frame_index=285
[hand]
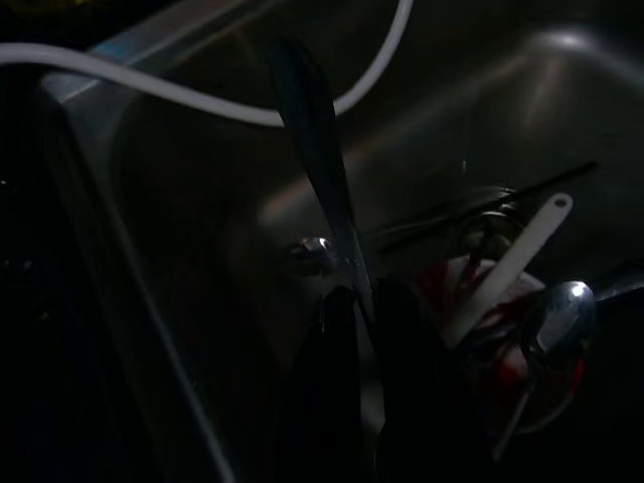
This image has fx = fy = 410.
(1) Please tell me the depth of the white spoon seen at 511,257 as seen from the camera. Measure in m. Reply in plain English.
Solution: About 0.302 meters.
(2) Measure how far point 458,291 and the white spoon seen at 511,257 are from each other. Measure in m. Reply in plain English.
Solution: Looks like 0.047 meters.
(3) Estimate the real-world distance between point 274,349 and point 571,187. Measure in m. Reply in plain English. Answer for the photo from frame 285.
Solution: I'd say 0.319 meters.
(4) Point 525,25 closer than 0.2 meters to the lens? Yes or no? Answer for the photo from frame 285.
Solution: No.
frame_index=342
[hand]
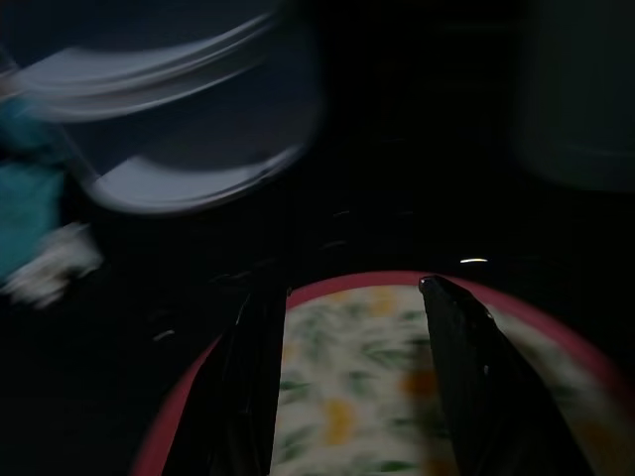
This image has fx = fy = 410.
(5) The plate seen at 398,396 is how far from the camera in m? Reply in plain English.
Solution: It's roughly 0.193 meters from the lens.
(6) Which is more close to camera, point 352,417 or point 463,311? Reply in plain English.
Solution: Should be point 463,311.
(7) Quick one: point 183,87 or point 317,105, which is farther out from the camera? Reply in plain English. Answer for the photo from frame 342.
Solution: Point 317,105, I'd say.
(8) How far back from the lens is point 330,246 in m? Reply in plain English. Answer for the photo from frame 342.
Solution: About 0.269 meters from the camera.
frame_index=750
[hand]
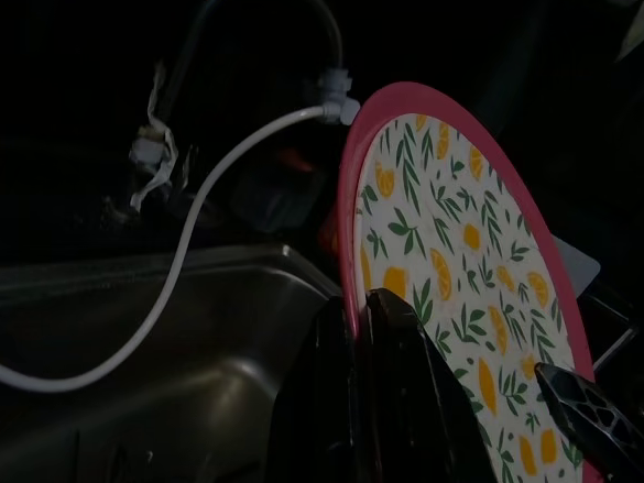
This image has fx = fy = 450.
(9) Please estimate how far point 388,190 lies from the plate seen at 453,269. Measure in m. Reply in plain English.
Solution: 0.047 meters
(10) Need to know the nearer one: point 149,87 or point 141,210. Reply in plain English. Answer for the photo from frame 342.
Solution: Closer: point 149,87
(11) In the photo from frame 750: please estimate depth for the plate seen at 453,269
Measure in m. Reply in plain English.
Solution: That's 0.169 meters.
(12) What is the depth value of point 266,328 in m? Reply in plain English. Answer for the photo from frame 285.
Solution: Its depth is about 0.348 meters.
